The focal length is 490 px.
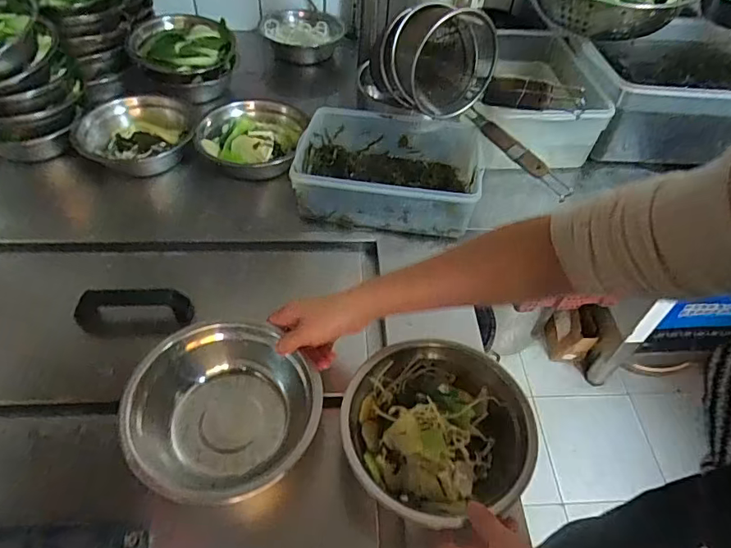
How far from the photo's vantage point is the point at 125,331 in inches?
24.05

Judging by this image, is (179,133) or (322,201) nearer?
(322,201)

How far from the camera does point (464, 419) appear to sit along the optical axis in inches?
20.47

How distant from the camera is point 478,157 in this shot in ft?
2.803

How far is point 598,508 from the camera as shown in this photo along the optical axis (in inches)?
49.77

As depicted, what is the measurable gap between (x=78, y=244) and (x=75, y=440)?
0.996 ft

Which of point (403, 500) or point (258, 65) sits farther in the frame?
point (258, 65)

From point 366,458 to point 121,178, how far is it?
0.583 m

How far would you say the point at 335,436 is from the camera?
548 millimetres

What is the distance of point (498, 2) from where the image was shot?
45.54 inches

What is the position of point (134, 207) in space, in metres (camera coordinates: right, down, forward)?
(-0.358, -0.103, 0.765)

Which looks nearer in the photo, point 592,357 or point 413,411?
point 413,411

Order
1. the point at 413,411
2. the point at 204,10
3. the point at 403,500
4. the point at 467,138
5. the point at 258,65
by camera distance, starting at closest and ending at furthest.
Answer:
the point at 403,500
the point at 413,411
the point at 467,138
the point at 258,65
the point at 204,10

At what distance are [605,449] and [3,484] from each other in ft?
4.780

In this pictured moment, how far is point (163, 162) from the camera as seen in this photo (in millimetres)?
785

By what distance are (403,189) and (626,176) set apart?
0.486 meters

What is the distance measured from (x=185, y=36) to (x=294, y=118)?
279 millimetres

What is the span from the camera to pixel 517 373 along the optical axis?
1524 millimetres

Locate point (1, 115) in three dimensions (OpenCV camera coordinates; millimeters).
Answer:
(-542, -236, 735)

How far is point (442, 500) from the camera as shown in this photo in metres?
0.471

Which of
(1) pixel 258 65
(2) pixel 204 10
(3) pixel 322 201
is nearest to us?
(3) pixel 322 201

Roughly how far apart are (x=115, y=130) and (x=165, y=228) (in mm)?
210

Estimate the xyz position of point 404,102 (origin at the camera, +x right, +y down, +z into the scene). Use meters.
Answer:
(0.065, -0.282, 0.811)
